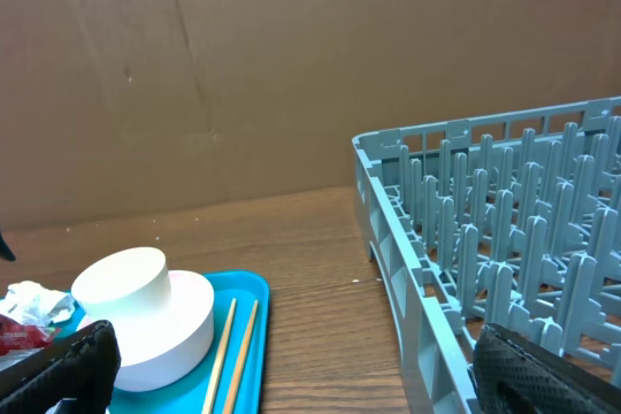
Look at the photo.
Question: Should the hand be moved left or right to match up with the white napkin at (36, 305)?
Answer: left

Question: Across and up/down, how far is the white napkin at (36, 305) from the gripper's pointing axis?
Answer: left by 28.2 cm and down by 19.4 cm

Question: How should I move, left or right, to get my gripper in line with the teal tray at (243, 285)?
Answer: left

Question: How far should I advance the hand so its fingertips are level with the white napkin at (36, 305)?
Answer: 24.6 cm

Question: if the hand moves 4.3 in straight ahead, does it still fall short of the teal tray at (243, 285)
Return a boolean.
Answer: true

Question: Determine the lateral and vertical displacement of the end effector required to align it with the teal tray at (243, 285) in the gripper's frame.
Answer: left by 5.8 cm and down by 18.0 cm

